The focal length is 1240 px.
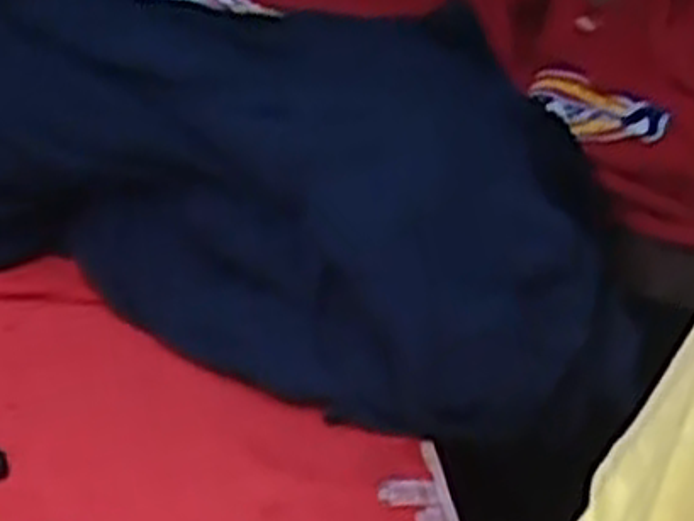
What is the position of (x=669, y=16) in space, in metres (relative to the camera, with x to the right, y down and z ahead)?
(0.296, -0.225, 1.179)

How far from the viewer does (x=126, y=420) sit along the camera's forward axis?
2.101ft

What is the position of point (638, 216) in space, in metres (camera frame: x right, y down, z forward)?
(0.229, -0.035, 1.007)

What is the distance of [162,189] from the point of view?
723 millimetres

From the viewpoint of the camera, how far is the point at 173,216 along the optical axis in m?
0.72

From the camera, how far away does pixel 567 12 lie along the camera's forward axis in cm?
120.3

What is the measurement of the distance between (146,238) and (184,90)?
0.303 ft

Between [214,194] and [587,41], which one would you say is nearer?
[214,194]

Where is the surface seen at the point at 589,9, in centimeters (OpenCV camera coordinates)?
(23.0, -24.0, 121.5)

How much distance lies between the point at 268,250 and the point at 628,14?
1.985ft

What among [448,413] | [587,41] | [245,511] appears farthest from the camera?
[587,41]

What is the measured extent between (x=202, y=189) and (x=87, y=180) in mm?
78

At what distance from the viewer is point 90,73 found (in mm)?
765

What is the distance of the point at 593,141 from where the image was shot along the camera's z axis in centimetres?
107.7

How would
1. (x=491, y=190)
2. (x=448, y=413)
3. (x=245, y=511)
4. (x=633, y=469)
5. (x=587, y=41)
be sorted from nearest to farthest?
(x=633, y=469) → (x=245, y=511) → (x=448, y=413) → (x=491, y=190) → (x=587, y=41)

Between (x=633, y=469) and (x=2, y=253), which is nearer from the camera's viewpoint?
(x=633, y=469)

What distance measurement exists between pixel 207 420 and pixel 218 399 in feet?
0.07

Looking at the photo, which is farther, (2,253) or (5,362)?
(2,253)

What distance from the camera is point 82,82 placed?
0.76 metres

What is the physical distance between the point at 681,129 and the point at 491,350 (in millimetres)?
485

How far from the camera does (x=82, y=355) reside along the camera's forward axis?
703mm

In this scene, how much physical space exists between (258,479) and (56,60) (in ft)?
1.03

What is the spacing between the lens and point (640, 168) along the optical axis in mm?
1051
